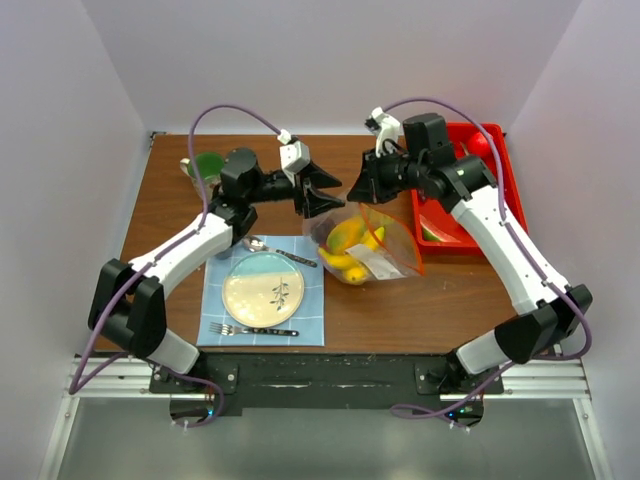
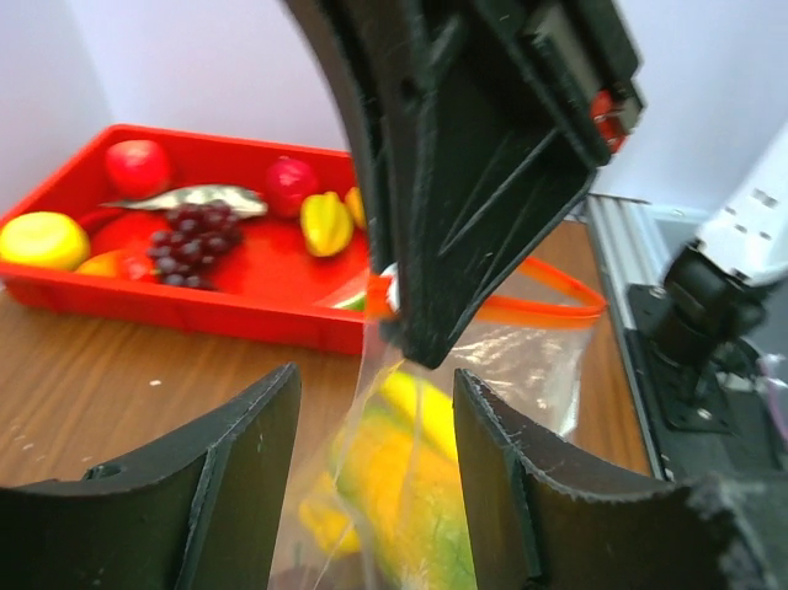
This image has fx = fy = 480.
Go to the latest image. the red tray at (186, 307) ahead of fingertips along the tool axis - 226mm.
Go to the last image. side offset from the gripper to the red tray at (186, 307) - Left 201mm.
